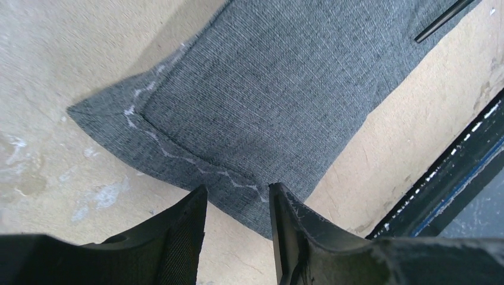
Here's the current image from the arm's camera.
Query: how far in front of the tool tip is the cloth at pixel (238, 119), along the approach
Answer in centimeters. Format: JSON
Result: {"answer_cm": 1.8}
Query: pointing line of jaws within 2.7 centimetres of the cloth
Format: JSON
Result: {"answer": false}
